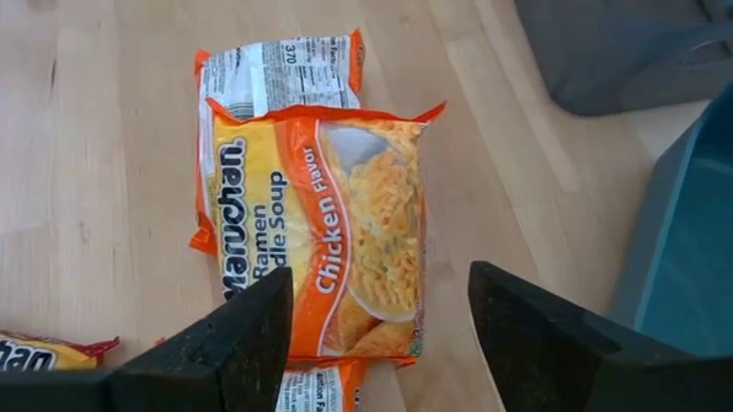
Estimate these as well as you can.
| jaw tips to the orange chicken noodle packet at <320, 234> forward along the gripper's axis | 80 mm |
| L/R of the orange chicken noodle packet at <320, 234> w.r.t. gripper | Left |
